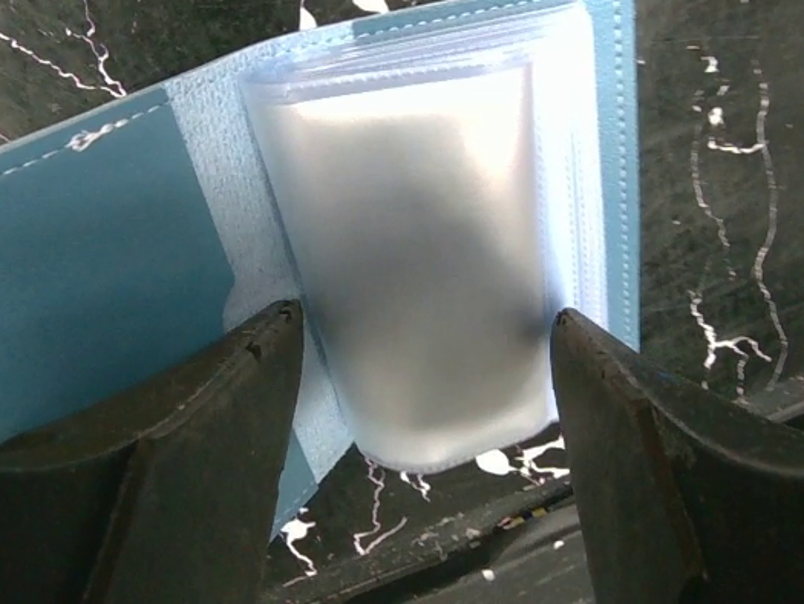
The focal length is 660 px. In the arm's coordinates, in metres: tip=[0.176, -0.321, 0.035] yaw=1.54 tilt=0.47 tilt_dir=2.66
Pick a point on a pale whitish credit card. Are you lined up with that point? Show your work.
Pale whitish credit card: at (409, 252)
Where the gripper would land: (423, 321)
Error right in the picture ≈ -0.005 m
Error up in the picture ≈ 0.023 m
Picture right, in the arm's axes = (cos(yaw), sin(yaw)) = (cos(1.54), sin(1.54)) = (0.031, 1.000)
Picture up, in the arm's axes = (-sin(yaw), cos(yaw)) = (-1.000, 0.031)
Move = error right × picture right + error up × picture up = -0.005 × (0.031, 1.000) + 0.023 × (-1.000, 0.031) = (-0.023, -0.004) m
Goal = tip + move = (0.176, -0.321) + (-0.023, -0.004) = (0.153, -0.325) m
Distance to move = √((-0.023)² + (-0.004)²) = 0.023 m
Lined up (within 0.02 m)? 0.023 ≥ 0.02, so no
